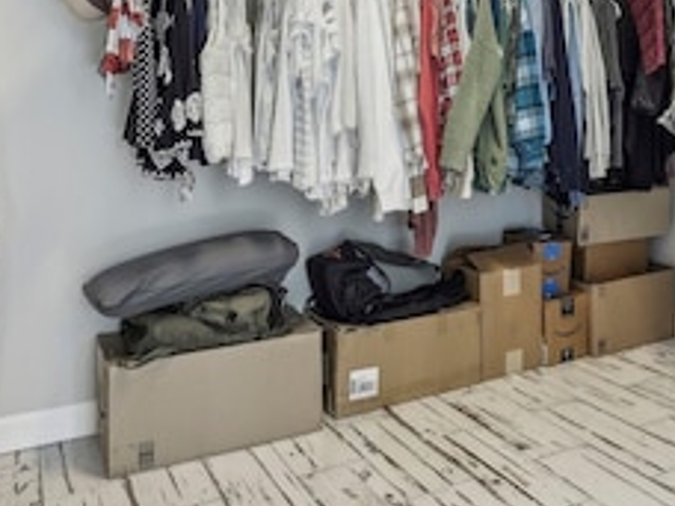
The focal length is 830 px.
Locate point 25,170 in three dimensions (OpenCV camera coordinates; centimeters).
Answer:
(-89, -27, 274)

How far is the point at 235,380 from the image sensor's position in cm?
261

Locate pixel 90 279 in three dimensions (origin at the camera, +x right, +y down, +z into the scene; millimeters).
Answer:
(-717, 55, 2821)

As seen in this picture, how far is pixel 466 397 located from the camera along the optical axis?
2917mm

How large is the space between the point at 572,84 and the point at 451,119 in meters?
0.48

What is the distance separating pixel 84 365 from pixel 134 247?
379 mm

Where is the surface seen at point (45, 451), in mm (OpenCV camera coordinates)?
(-804, 548, 2813)

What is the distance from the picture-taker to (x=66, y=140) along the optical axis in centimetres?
277

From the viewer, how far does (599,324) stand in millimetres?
3201

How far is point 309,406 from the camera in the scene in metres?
2.71

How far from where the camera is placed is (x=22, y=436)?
9.27ft

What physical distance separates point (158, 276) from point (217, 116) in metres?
0.50

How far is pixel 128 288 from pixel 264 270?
0.38 meters

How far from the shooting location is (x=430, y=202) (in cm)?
275

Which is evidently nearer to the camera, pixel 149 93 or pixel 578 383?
pixel 149 93

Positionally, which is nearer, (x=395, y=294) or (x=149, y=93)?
(x=149, y=93)

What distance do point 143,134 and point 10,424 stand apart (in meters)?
0.94

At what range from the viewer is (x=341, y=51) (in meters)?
2.56

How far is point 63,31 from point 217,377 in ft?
3.76

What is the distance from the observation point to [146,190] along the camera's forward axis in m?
2.87
